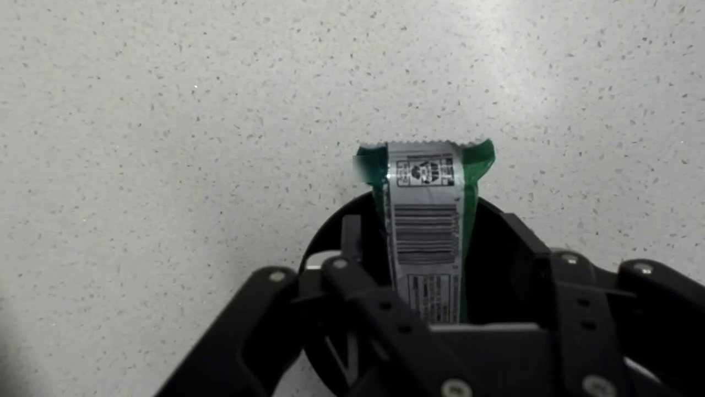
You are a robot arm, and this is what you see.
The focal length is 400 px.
The range from the camera to the spot at column 456, row 38 is 23.8 cm.
Going straight from the spot at column 465, row 79 to the spot at column 266, row 125 covers 12.5 cm.
The spot at column 190, row 80 appears at a camera distance of 26.0 cm.
A string stretched from the spot at column 548, row 149 to the spot at column 274, row 235 would measure 17.4 cm.
The camera is separated from the spot at column 266, row 125 by 25.5 cm.
